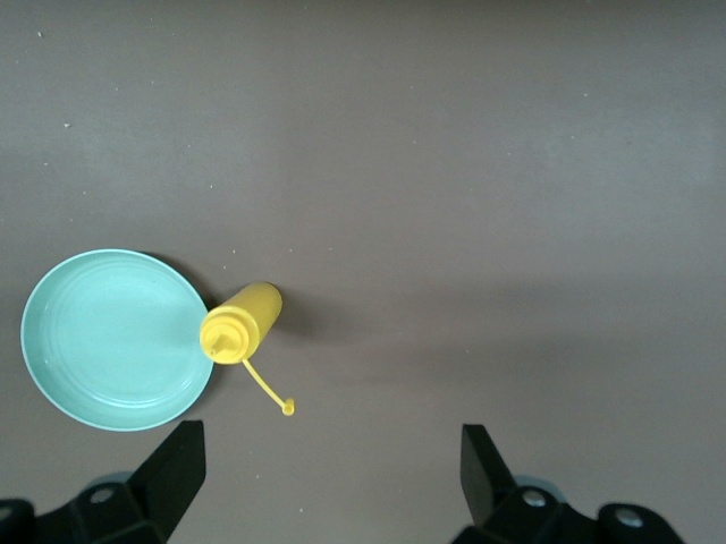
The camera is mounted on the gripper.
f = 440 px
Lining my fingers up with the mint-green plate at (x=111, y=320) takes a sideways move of 0.262 m to the left.
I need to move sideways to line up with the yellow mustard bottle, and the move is 0.089 m to the left.
